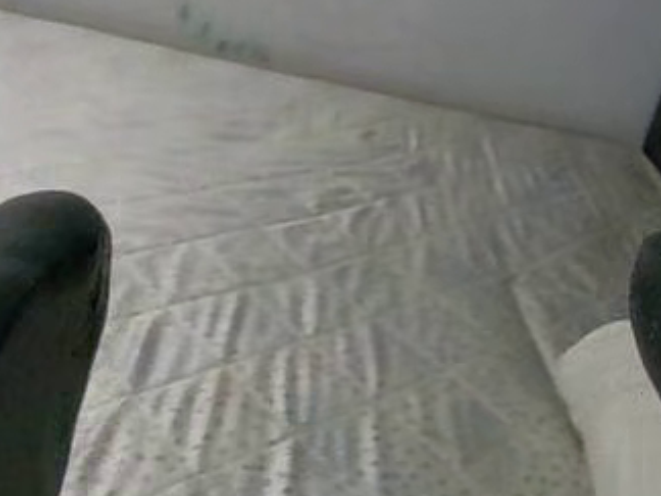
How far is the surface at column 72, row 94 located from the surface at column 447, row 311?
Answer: Roughly 61.4 centimeters.
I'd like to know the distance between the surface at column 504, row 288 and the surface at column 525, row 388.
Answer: I get 16.8 centimeters.
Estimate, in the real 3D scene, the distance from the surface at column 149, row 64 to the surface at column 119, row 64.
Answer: About 5.0 centimeters, straight-line.
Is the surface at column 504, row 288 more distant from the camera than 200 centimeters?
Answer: no
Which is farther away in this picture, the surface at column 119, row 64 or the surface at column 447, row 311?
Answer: The surface at column 119, row 64 is further away.
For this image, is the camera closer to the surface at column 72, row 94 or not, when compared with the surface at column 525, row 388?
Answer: no
